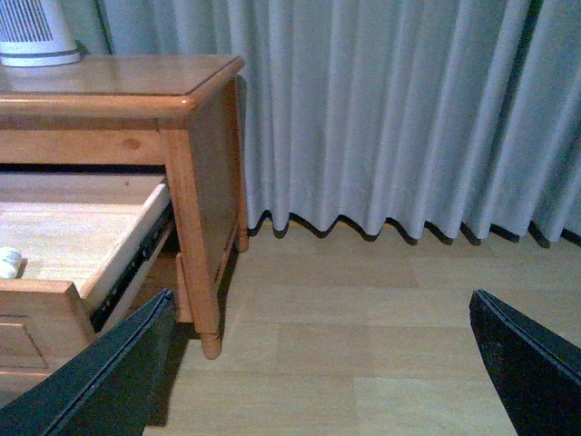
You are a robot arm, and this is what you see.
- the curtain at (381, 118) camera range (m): 0.876
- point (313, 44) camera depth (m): 0.807
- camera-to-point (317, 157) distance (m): 0.945
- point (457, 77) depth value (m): 0.800
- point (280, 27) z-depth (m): 0.784
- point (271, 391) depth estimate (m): 0.651
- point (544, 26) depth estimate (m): 0.732
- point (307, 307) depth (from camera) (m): 0.834
